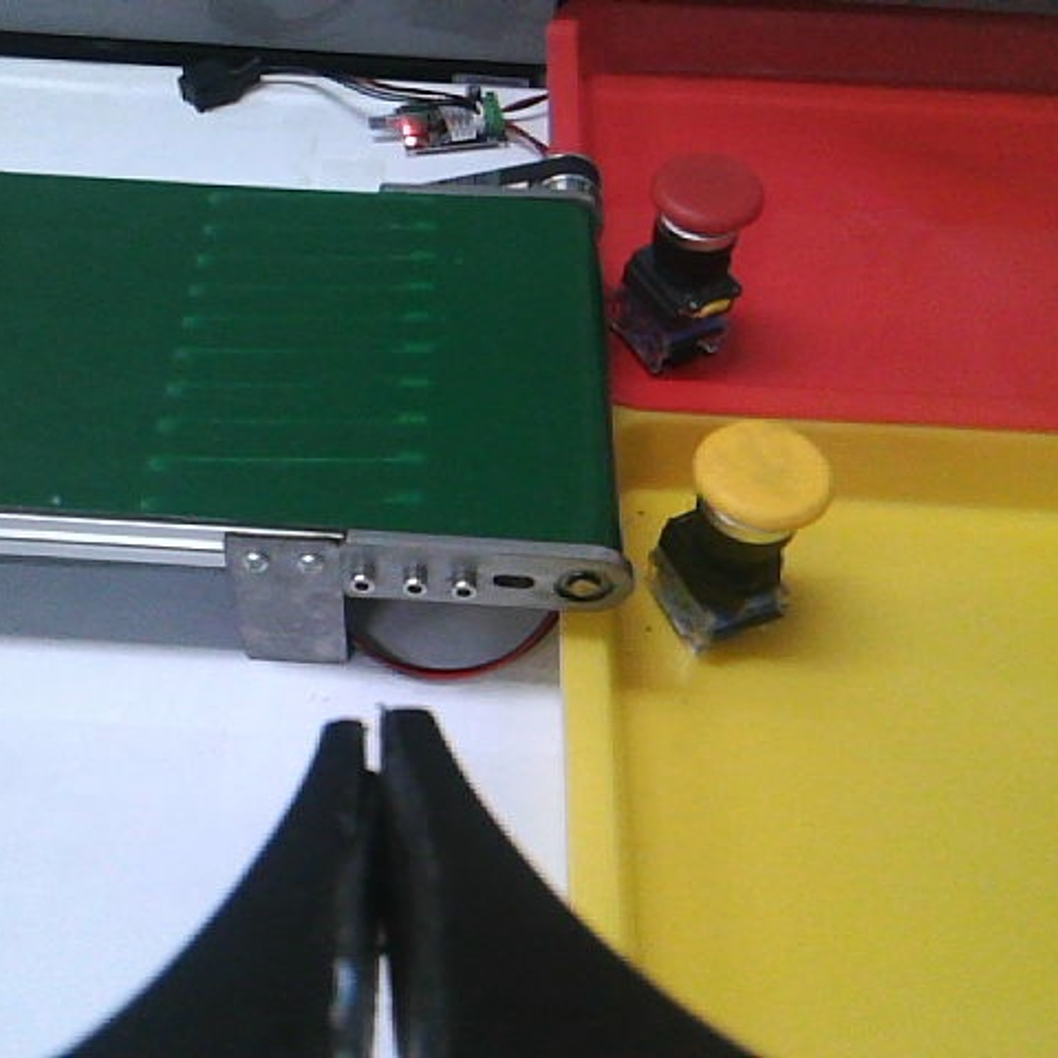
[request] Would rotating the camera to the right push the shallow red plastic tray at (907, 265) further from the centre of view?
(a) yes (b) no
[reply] (b) no
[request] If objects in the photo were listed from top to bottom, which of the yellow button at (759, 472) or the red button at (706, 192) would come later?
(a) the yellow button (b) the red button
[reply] (a) the yellow button
